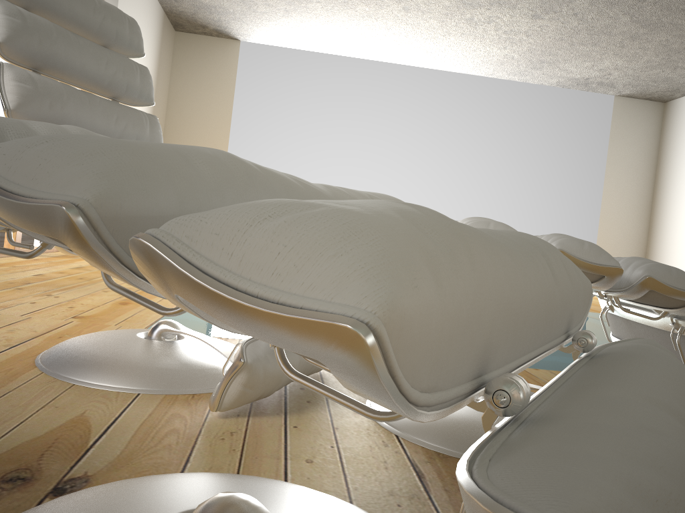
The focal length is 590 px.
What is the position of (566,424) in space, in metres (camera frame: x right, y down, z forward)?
(0.11, 0.09, 0.28)

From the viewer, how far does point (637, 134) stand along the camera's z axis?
7.29 m

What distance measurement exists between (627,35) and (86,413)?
5.66 metres

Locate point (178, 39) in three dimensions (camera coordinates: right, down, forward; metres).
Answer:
(-1.87, -2.27, 6.76)

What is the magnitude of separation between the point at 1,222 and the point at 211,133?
6681 mm

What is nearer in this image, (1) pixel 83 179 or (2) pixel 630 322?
(1) pixel 83 179

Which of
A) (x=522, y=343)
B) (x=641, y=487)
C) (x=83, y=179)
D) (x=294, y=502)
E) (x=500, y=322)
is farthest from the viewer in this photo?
(x=294, y=502)

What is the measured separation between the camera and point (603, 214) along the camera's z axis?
7.27m

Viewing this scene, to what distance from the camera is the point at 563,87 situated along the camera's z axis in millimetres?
7161

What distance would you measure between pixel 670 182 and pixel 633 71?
1.56 metres

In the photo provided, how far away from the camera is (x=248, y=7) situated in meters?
5.73

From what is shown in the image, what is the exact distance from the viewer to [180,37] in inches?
266

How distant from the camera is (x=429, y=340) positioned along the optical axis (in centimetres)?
24

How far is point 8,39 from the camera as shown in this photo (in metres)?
1.34

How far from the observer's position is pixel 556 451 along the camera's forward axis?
24cm

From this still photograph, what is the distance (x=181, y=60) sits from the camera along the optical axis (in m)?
6.77

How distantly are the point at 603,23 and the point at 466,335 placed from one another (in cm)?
565

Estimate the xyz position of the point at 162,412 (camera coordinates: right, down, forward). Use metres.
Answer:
(-0.34, 0.33, 1.12)

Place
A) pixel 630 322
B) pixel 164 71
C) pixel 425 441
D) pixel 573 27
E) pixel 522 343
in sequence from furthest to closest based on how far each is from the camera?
1. pixel 164 71
2. pixel 573 27
3. pixel 630 322
4. pixel 425 441
5. pixel 522 343

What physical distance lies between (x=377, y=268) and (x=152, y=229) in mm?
102

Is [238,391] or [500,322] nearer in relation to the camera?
[500,322]

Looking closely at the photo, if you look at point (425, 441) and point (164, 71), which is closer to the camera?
point (425, 441)

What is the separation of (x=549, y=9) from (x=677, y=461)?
211 inches
